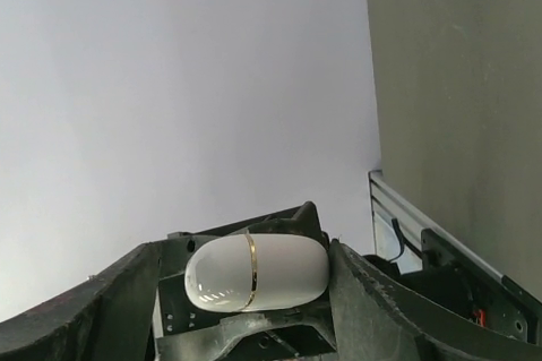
### What is the separation between the fingertips and the white earbud at (243, 272)? A rough figure will do. Tell me briefly.
Close to 2 centimetres.

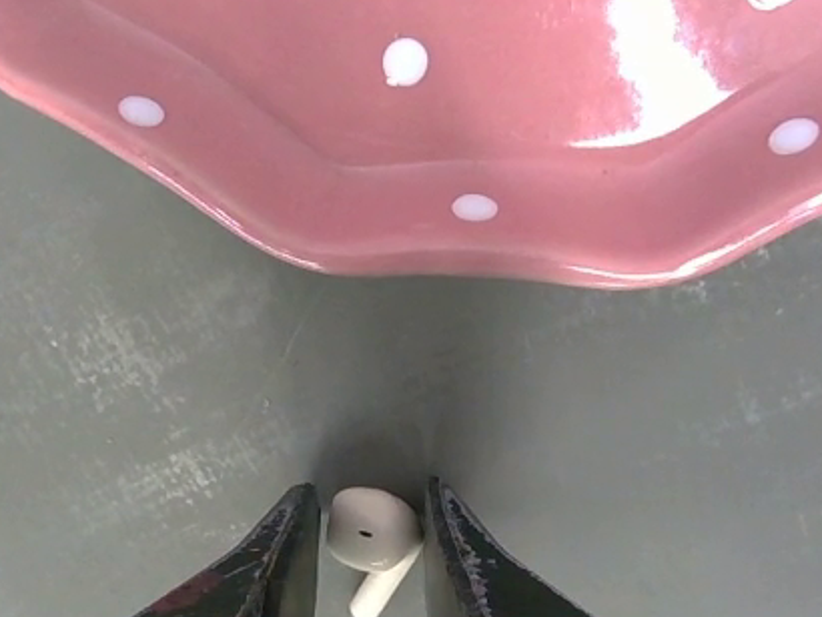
### What is the separation between the fingertips and the pink dish at (562, 95)? A rough figure will do. Tell me briefly.
Close to 8 centimetres.

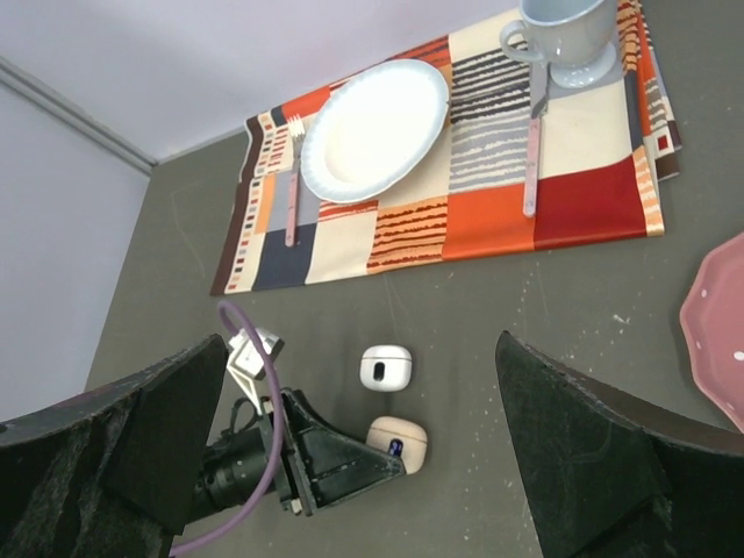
### What is the separation between the fingertips and the pink plate at (712, 314)? A rough figure will do. Tell me briefly.
Close to 31 centimetres.

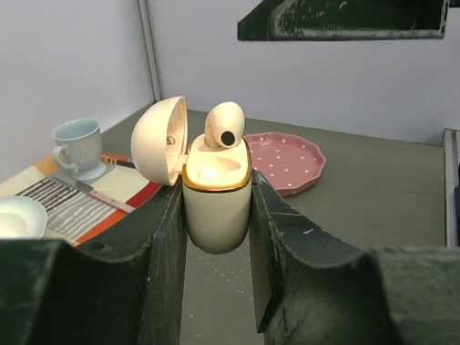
### What is the separation between the fingertips and the earbud at (224, 121)? A rough figure will do. Tell me briefly.
Close to 3 centimetres.

